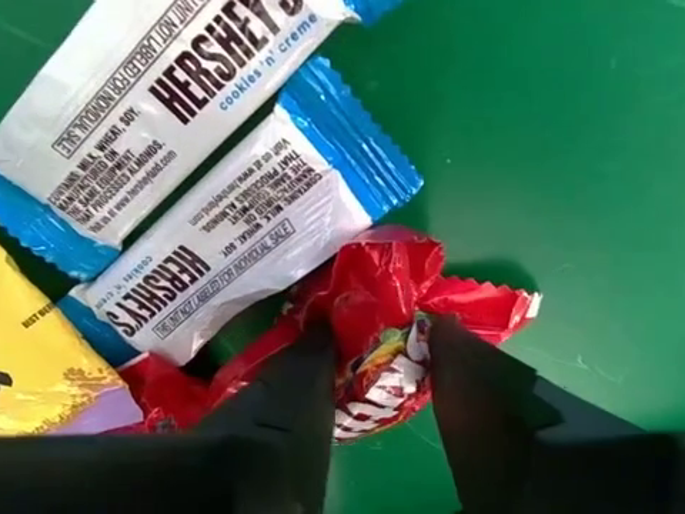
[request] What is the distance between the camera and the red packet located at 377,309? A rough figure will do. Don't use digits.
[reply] Nine centimetres
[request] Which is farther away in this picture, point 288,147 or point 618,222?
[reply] Point 618,222
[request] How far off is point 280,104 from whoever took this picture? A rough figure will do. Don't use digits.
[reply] Nine centimetres
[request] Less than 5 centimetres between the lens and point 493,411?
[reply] No
